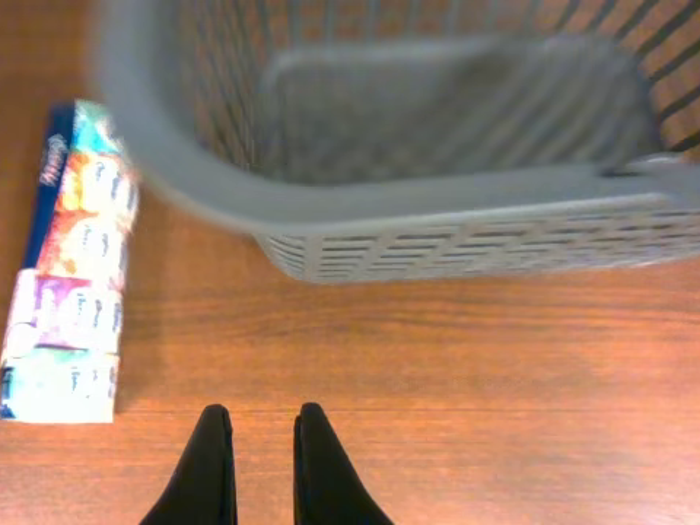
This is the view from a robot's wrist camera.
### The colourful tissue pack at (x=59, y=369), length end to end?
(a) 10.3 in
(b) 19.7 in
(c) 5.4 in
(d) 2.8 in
a

